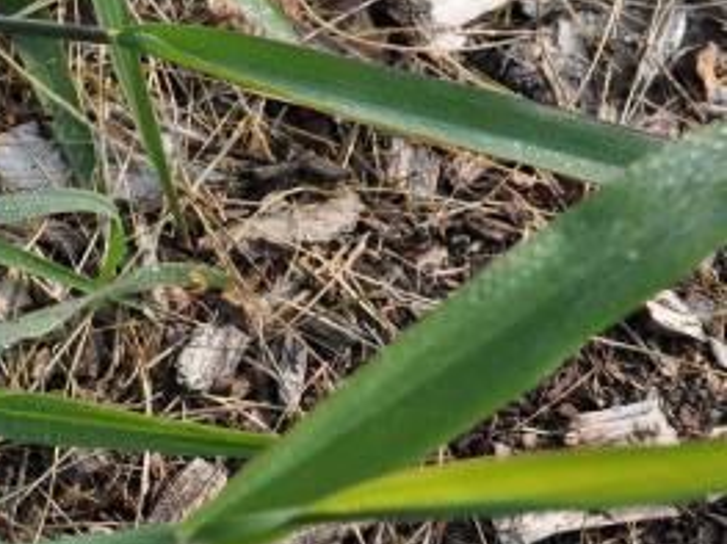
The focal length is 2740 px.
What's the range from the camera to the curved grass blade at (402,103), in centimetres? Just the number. 57.0
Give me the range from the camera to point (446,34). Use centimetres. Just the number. 71.6
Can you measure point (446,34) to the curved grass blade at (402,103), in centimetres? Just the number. 15.3
